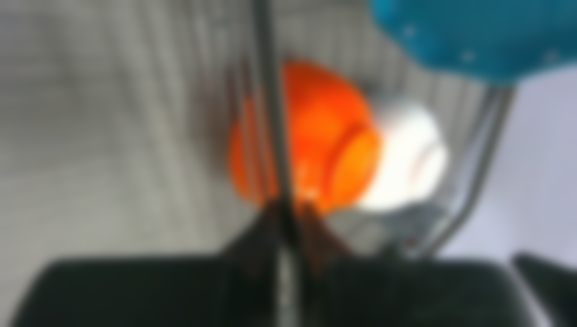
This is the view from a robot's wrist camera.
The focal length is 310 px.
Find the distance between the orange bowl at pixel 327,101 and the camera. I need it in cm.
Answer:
18.4 centimeters
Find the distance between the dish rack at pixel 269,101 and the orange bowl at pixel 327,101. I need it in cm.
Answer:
8.6 centimeters
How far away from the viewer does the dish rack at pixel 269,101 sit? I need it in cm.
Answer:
10.4 centimeters
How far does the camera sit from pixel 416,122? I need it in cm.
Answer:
25.1 centimeters
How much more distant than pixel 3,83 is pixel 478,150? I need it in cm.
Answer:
52.6 centimeters
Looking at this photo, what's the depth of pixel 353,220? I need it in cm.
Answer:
40.9 centimeters
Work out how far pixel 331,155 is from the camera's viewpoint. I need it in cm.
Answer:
17.9 centimeters
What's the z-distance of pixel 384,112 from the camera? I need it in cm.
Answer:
24.6 centimeters
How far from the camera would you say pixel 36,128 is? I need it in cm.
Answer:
14.8 centimeters
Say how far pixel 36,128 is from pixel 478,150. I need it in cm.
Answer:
73.7 centimeters
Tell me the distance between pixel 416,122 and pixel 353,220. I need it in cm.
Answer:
19.3 centimeters
